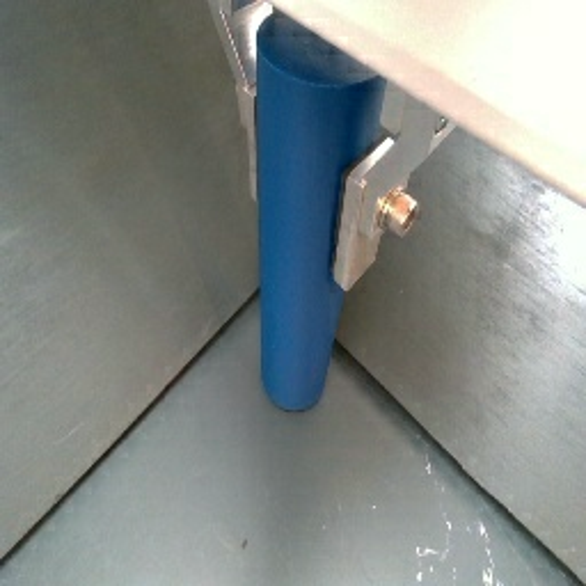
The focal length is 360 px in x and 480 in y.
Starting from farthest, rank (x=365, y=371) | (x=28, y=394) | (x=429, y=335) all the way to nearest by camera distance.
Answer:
(x=365, y=371) → (x=429, y=335) → (x=28, y=394)

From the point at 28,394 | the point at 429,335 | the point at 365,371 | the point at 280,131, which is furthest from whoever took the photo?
the point at 365,371

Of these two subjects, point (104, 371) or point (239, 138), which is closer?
point (104, 371)

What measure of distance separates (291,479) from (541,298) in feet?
0.49

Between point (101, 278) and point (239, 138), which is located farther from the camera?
point (239, 138)

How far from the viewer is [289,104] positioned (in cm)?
11.2

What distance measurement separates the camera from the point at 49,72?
173 millimetres

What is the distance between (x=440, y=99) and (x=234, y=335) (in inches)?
7.41

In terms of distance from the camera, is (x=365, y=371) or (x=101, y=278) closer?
(x=101, y=278)

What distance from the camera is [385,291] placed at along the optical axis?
0.707ft

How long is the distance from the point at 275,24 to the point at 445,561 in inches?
7.88

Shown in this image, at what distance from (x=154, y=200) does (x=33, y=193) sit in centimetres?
5.7

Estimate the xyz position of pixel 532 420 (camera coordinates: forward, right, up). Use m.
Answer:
(0.180, 0.125, -0.047)

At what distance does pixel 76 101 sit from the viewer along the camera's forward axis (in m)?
0.18

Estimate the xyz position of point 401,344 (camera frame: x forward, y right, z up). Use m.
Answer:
(0.210, 0.068, -0.022)

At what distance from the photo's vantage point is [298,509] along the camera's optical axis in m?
0.19

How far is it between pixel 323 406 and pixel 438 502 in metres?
0.07

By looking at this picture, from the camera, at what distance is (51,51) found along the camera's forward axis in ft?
0.57

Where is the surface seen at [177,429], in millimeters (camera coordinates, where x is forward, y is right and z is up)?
(207, -63, -58)

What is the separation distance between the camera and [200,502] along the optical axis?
0.622ft

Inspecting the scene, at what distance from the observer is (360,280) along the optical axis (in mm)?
223

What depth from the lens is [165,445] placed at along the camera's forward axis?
0.20m

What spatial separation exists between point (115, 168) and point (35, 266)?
54 millimetres
